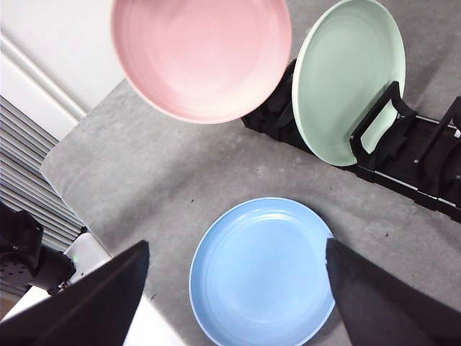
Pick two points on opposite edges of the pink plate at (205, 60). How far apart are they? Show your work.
Real size: about 18.6 cm
Edge pixels: (120, 61), (287, 61)
Size in the image = 287 - 120 = 167 px
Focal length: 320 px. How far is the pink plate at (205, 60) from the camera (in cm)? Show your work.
Depth = focal length * real size / size in the image = 320 * 18.6 / 167 = 35.6 cm
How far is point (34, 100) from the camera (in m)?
1.387
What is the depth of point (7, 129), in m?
1.354
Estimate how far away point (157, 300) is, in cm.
47.0
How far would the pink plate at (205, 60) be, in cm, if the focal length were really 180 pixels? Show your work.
Depth = focal length * real size / size in the image = 180 * 18.6 / 167 = 20.0 cm
